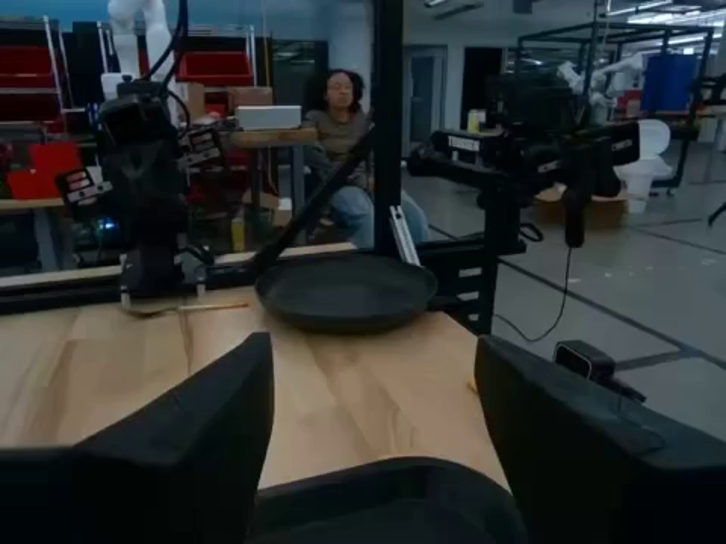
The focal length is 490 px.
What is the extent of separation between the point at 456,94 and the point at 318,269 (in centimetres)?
487.8

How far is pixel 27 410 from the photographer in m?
0.452

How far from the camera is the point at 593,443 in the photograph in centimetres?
6.8

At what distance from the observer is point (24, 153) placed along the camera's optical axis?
2055mm

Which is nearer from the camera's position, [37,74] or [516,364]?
[516,364]

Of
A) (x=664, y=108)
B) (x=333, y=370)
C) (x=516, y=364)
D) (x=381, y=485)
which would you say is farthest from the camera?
(x=664, y=108)

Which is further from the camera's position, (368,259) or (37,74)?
(37,74)

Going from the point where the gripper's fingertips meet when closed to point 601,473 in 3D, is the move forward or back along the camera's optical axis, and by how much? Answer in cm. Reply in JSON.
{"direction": "back", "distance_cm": 4.3}

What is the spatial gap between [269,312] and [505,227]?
51.8 centimetres

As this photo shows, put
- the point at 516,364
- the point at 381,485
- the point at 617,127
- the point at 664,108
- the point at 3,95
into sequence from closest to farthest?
the point at 516,364 → the point at 381,485 → the point at 617,127 → the point at 3,95 → the point at 664,108

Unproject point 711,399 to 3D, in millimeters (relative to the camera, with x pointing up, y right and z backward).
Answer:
(-576, 1569, -2248)

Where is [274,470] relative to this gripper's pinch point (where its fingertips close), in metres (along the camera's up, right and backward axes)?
(-0.137, -0.075, -0.272)

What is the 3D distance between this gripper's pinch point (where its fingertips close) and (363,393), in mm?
393

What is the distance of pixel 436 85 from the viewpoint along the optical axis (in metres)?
5.145

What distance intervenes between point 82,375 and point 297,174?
189.1 cm

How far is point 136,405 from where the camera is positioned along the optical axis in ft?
1.515

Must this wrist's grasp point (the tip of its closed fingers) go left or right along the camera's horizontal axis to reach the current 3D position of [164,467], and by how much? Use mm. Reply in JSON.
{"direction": "left", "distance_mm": 28}

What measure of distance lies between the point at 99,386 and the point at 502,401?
1.669 ft

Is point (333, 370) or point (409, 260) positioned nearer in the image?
point (333, 370)

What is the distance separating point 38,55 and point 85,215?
178.56 inches

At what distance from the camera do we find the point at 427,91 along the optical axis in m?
5.153

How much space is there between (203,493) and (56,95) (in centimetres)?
487.9

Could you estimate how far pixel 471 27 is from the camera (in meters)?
5.060

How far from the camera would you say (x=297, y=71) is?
4.875 metres

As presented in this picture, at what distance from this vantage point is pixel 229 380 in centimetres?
8.0

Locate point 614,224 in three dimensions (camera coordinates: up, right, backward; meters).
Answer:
(0.474, 2.500, -4.962)

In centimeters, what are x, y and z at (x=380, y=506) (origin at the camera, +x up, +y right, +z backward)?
(-17.0, 1.2, -35.3)
